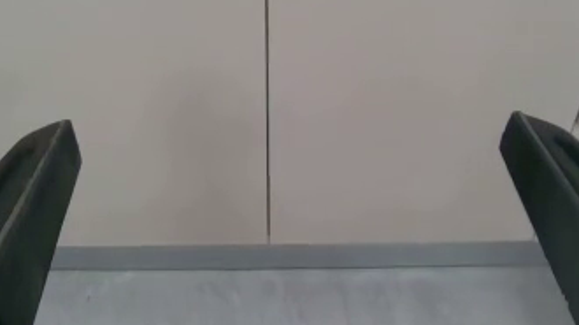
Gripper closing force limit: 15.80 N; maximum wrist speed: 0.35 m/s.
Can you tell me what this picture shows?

Two dark gripper fingers frame a view of plain pale panels with a thin dark vertical seam, above a grey strip and a lighter grey surface.

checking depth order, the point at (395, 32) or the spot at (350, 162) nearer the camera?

The point at (395, 32)

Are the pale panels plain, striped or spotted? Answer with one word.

Plain

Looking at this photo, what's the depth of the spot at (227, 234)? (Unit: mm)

Roughly 830 millimetres

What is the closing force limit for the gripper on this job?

The gripper's closing force limit is 15.80 N.

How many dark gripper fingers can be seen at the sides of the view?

There are two dark gripper fingers.

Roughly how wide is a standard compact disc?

About 12 centimetres

